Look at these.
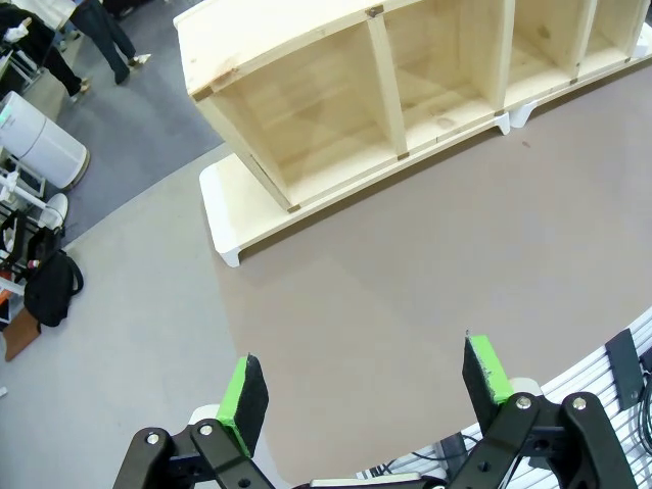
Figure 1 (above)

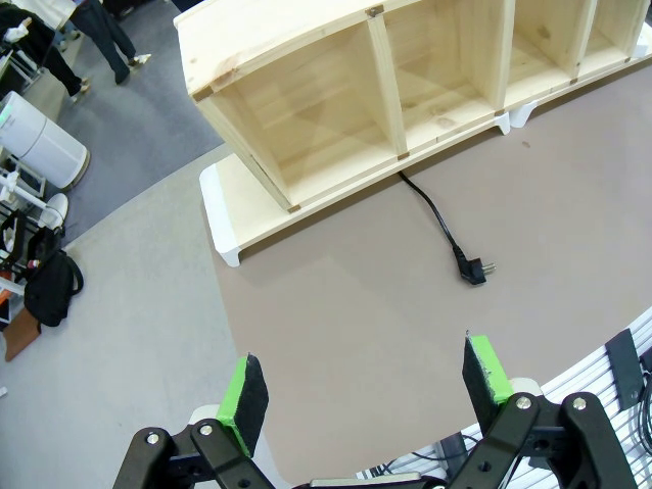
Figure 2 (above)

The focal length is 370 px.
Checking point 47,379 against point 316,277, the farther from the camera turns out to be point 47,379.
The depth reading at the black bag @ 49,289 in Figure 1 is 1.79 m.
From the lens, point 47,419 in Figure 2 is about 1.59 m away.
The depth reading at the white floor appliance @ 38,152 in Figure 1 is 1.90 m.
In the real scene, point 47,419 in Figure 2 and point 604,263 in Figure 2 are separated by 2.61 m, point to point.
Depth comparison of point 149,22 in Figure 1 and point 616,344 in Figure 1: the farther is point 149,22 in Figure 1.
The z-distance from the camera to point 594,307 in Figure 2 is 0.45 m.
